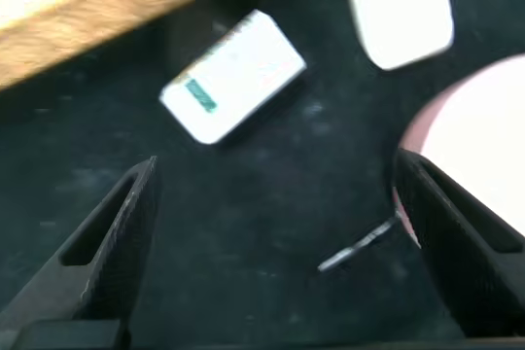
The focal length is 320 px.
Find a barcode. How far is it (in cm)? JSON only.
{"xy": [201, 95], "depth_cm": 18.8}
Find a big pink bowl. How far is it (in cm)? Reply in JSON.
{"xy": [501, 146], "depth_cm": 19.0}
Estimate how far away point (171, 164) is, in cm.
22.8
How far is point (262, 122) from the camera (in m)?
0.233
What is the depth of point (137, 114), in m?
0.222
